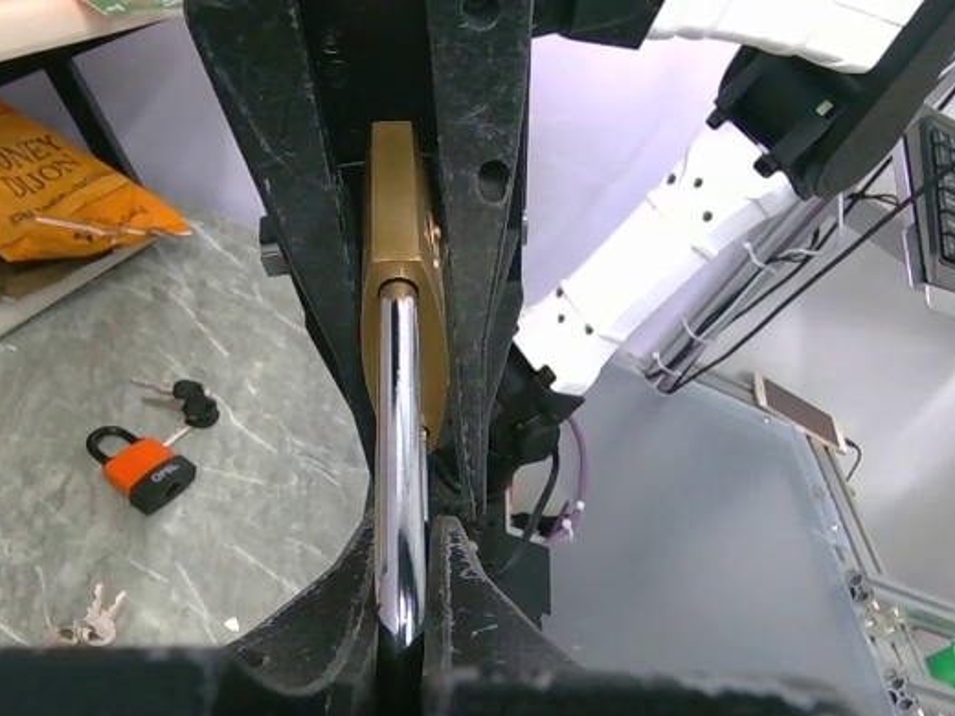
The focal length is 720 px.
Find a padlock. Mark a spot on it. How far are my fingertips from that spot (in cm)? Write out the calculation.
Where the fingertips would meet: pixel (422, 531), depth ≈ 14.9 cm
Padlock: pixel (146, 469), depth ≈ 47.5 cm
Forward = object depth - fingertip depth = 47.5 - 14.9 = 32.6 cm
Right of the fingertips ≈ -19.6 cm
Down from the fingertips ≈ -0.2 cm
Distance = sqrt(forward^2 + right^2 + down^2) = sqrt(32.6^2 + (-19.6)^2 + (-0.2)^2) = 38.0 cm
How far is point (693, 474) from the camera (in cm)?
77.8
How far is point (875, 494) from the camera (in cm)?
115.4
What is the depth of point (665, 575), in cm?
65.5
